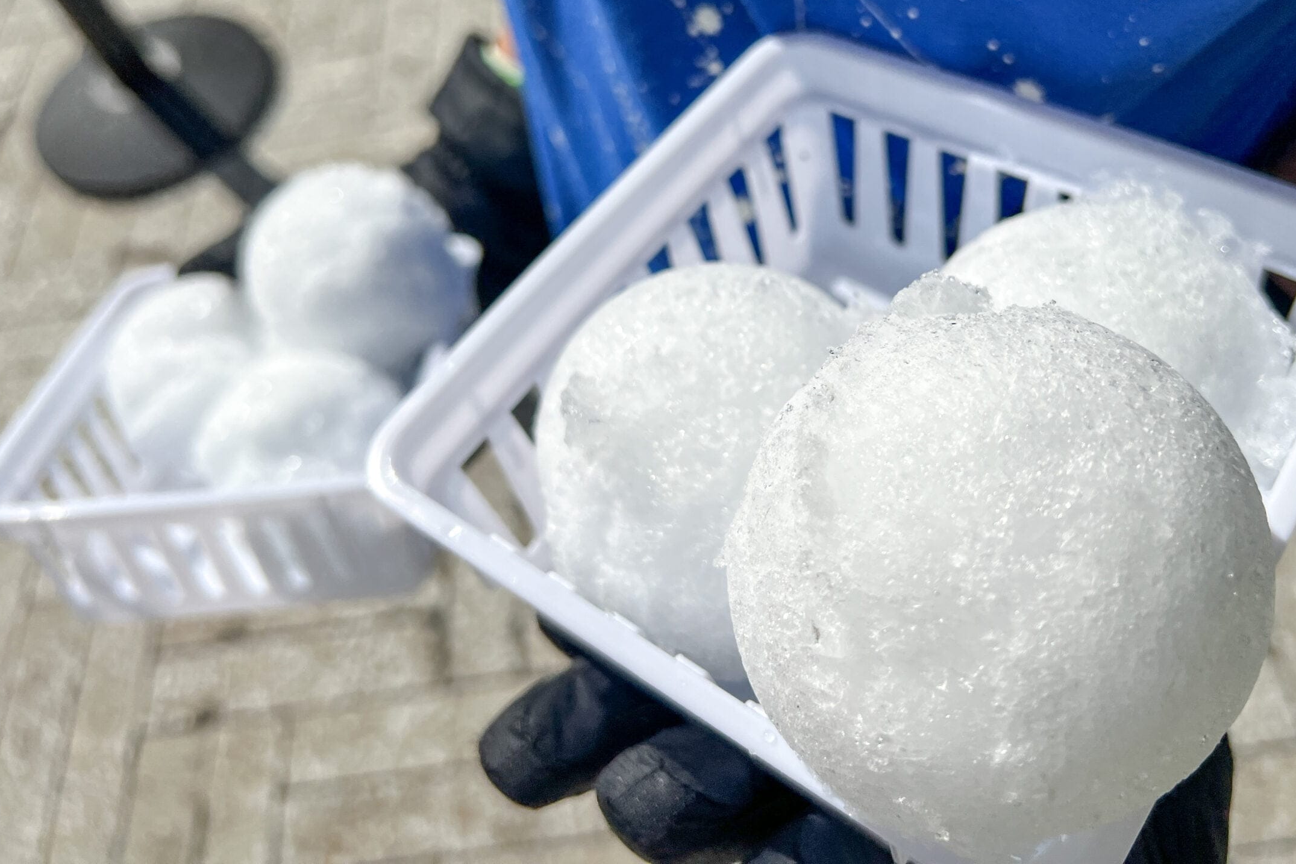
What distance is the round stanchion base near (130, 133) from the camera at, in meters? Approx. 2.294 meters.
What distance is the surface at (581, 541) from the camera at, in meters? Approx. 1.116 meters.
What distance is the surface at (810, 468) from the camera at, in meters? Approx. 0.939 meters.
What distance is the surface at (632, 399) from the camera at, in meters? Approx. 1.095 meters.
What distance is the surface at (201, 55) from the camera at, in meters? Approx. 2.356 meters.
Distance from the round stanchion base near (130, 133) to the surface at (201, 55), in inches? Approx. 6.0 inches.
